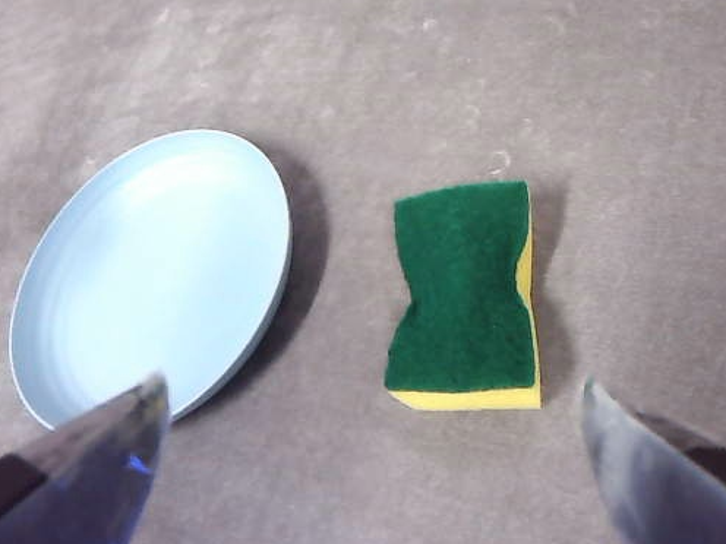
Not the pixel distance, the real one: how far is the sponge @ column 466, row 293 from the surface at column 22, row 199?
389 millimetres.

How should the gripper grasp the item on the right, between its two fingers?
Gently, across its narrow middle.

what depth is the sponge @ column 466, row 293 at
295 millimetres.

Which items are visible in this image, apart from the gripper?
A light blue plate and a green and yellow sponge are visible on a grey surface.

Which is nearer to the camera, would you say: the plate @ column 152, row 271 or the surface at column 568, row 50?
The surface at column 568, row 50.

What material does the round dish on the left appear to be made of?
The dish appears to be made of smooth plastic.

